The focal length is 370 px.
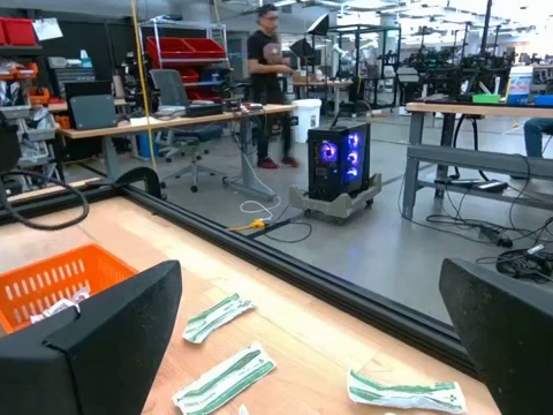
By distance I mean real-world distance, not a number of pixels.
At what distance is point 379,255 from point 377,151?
7.071 ft

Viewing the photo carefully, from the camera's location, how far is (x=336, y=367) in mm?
309

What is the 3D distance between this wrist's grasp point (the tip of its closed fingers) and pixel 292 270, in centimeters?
33.3

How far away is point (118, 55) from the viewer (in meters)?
3.565

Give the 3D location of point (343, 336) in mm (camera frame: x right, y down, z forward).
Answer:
(62, 119, 346)

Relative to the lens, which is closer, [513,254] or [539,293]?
[539,293]

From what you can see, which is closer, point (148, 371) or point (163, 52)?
point (148, 371)

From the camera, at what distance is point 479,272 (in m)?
0.093

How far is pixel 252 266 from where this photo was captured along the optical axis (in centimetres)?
48.3

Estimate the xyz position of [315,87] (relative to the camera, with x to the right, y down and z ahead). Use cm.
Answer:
(42.7, -134.1, 416.1)

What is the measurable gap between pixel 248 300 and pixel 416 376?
0.609ft

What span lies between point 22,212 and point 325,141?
74.22 inches

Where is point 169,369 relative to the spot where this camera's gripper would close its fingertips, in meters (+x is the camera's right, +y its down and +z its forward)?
(-0.101, 0.120, 0.208)

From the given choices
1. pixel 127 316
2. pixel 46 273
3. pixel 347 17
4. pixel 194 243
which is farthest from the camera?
pixel 347 17

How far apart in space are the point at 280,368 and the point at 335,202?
6.619 ft

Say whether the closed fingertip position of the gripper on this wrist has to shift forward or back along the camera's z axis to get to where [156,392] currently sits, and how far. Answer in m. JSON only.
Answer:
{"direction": "forward", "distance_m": 0.183}

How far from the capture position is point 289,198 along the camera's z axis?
2.544m

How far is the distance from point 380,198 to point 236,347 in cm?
250.6

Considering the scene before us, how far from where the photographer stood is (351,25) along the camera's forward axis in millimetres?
4163

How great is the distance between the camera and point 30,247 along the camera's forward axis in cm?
53.2

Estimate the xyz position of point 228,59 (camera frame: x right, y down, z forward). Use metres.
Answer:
(-0.519, -1.600, 4.019)

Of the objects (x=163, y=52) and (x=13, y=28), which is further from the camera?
(x=163, y=52)

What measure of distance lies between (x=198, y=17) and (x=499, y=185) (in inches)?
135.75

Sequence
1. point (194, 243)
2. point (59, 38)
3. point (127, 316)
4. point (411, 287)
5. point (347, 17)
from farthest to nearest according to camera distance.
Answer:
point (347, 17) > point (59, 38) > point (411, 287) > point (194, 243) > point (127, 316)

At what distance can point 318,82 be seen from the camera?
3996 millimetres

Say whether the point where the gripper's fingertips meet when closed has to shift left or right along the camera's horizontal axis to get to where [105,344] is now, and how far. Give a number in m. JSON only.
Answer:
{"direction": "left", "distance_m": 0.041}

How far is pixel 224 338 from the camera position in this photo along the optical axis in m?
0.353
